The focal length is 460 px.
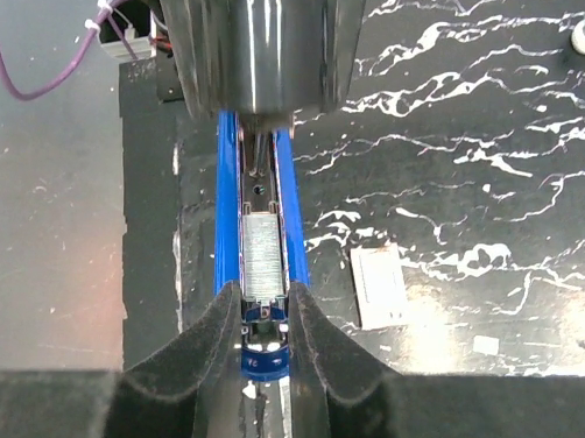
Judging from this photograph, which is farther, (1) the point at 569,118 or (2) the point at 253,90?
(1) the point at 569,118

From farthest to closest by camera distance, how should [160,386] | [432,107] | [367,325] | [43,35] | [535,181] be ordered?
[43,35], [432,107], [535,181], [367,325], [160,386]

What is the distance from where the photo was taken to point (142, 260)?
420 millimetres

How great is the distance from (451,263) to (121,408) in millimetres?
388

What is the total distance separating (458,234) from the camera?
39.6cm

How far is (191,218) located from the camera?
1.404ft

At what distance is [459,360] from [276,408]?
154 millimetres

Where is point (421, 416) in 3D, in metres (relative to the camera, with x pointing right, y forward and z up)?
(0.009, 0.031, -0.014)

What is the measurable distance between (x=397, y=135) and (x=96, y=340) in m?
0.334

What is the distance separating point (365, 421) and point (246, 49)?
0.071 m

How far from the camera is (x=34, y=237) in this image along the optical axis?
0.441 meters

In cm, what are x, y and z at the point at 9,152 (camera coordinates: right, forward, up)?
(-30.1, 47.1, 7.1)

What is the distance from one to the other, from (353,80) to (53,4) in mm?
360

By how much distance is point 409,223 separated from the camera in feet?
1.323

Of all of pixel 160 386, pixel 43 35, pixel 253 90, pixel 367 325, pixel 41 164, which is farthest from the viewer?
pixel 43 35

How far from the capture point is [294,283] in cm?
13.9

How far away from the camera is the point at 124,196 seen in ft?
1.445

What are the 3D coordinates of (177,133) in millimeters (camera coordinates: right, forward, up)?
(-114, 452, 85)

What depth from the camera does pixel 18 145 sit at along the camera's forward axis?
0.471 meters

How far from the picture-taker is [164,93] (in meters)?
0.461

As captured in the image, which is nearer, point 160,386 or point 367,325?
point 160,386

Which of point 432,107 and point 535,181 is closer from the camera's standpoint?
point 535,181

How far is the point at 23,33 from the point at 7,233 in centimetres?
23.7
